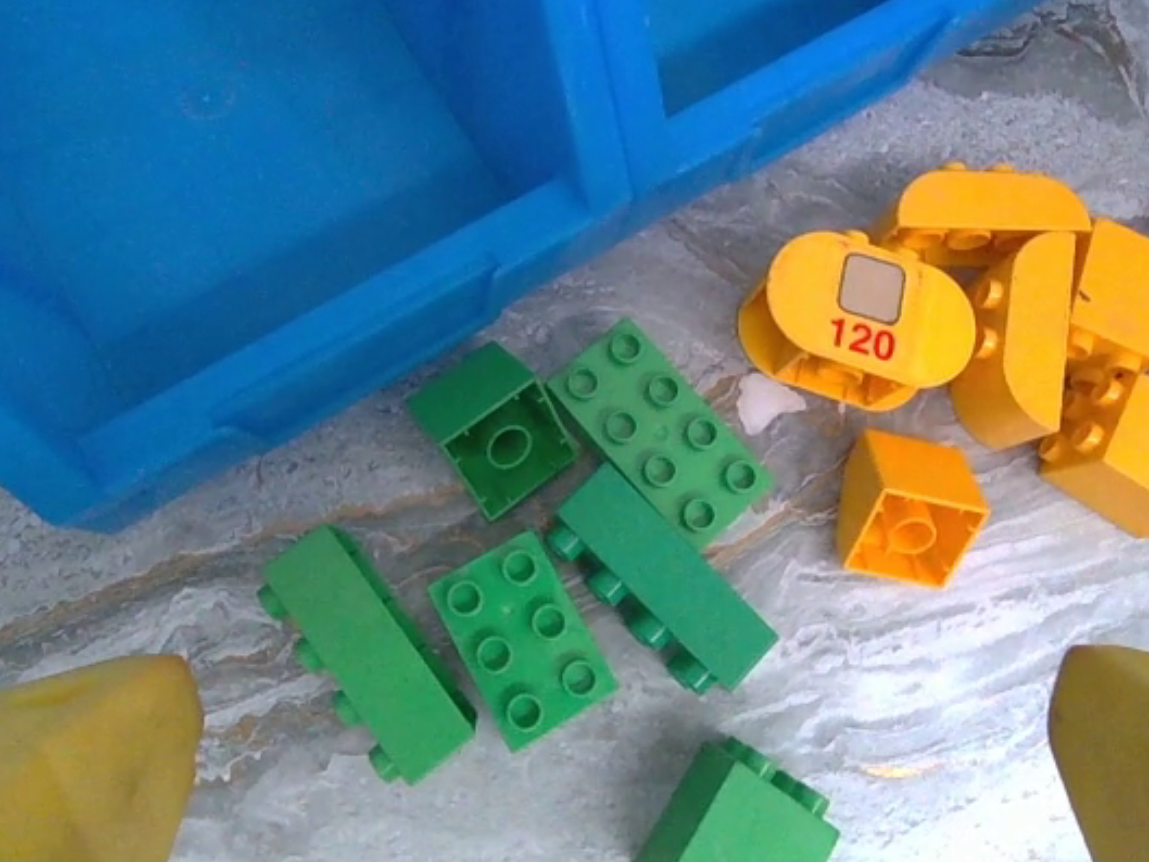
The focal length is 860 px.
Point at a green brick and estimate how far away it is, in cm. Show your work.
Position in the image: (402, 693)
Edges: (291, 547), (440, 761)
Size in the image = √((440 - 291)² + (761 - 547)²) = 261 px
True size ≈ 6.2 cm
Depth = focal length · true size / size in the image = 860 · 6.2 / 261 = 20.4 cm
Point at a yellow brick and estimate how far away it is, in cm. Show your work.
Position in the image: (913, 509)
Edges: (842, 496), (982, 524)
Size in the image = √((982 - 842)² + (524 - 496)²) = 143 px
True size ≈ 3.9 cm
Depth = focal length · true size / size in the image = 860 · 3.9 / 143 = 23.5 cm
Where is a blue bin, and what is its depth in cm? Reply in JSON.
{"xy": [257, 122], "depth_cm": 26.4}
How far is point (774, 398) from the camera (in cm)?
26.7
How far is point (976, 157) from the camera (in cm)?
29.8
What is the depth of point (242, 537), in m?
0.237
